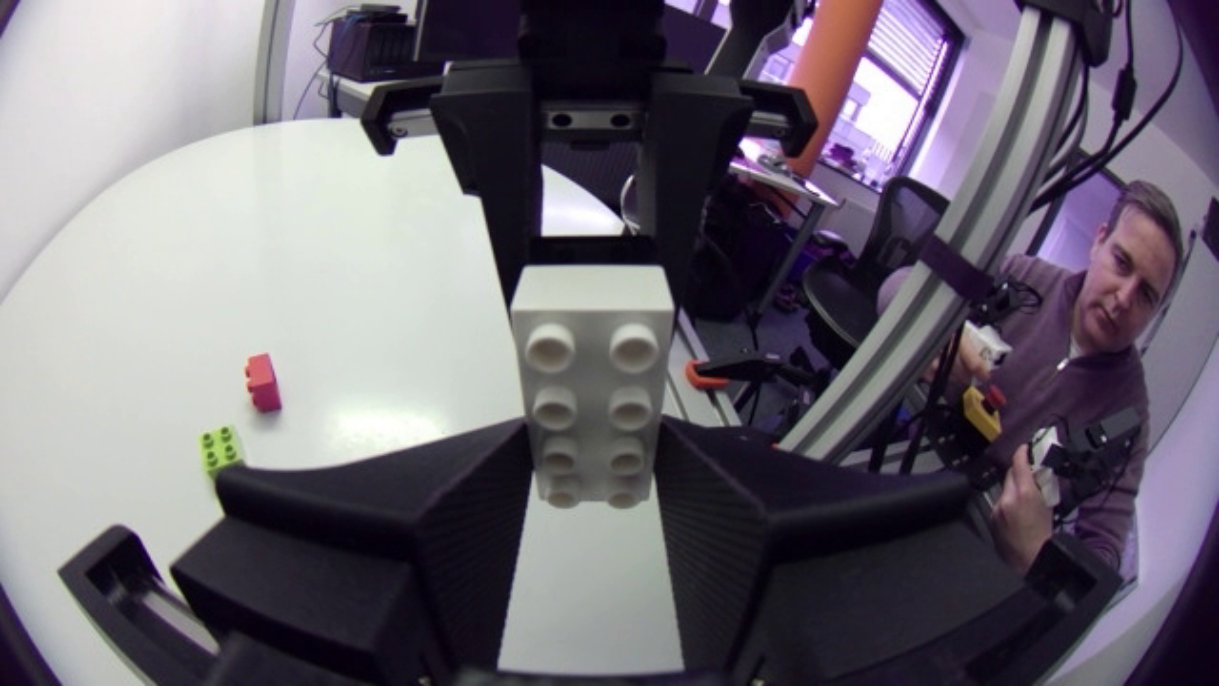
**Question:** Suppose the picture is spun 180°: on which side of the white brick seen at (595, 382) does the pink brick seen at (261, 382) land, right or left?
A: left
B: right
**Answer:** B: right

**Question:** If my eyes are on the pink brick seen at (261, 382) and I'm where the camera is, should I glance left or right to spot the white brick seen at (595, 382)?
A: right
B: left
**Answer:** A: right

